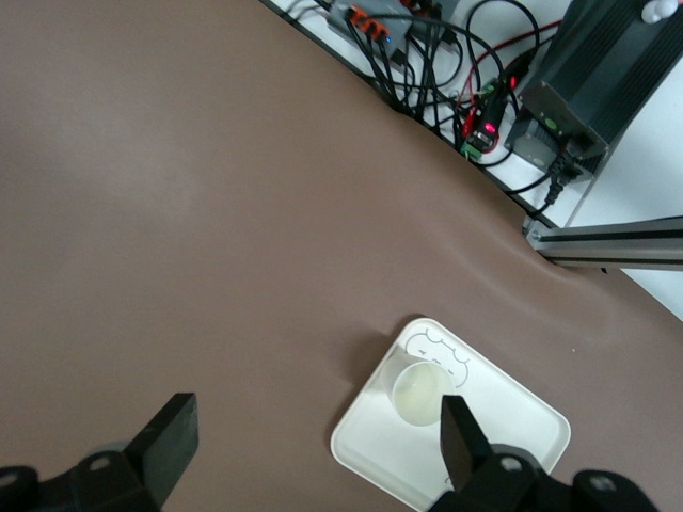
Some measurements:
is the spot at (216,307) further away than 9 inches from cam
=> yes
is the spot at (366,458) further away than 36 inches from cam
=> no
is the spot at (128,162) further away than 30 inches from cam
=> no
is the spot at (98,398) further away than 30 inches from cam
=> no
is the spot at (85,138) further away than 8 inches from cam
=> yes
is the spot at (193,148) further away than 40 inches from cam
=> no
